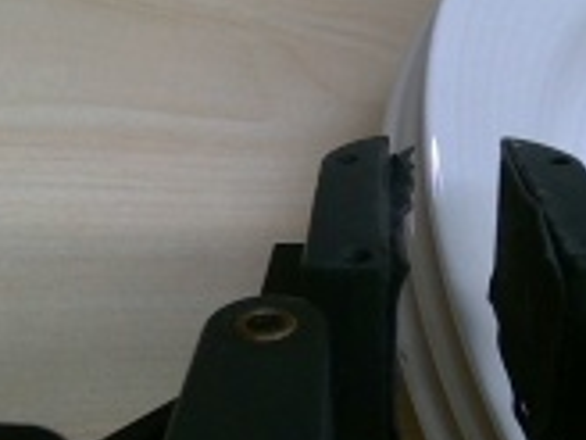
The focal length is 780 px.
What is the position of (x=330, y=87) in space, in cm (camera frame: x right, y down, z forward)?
(1.0, -3.4, 19.8)

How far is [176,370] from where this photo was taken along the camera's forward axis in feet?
0.510

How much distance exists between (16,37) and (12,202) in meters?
0.040

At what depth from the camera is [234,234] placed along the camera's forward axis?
0.172 m

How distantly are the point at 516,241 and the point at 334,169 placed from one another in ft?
0.079

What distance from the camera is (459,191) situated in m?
0.125

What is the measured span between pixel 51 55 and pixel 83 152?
0.082 feet

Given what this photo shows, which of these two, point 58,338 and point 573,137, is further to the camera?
point 573,137

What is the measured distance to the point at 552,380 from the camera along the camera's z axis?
0.077 metres

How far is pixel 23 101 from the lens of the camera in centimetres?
17.0

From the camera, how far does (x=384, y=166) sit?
0.323 feet

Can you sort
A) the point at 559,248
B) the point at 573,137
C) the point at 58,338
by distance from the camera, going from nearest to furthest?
1. the point at 559,248
2. the point at 58,338
3. the point at 573,137

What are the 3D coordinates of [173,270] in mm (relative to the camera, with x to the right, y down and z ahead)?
(-24, 10, 164)

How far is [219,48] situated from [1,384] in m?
0.092

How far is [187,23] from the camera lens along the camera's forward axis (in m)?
0.193

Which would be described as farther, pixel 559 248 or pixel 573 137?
pixel 573 137

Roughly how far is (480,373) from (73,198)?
97mm

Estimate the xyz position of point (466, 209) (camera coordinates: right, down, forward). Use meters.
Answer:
(0.028, -0.002, 0.123)

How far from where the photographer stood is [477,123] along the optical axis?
0.140 m

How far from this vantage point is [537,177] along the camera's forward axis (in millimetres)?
91

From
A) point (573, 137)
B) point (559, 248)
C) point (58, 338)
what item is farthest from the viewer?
point (573, 137)

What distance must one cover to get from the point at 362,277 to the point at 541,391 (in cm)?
2.3
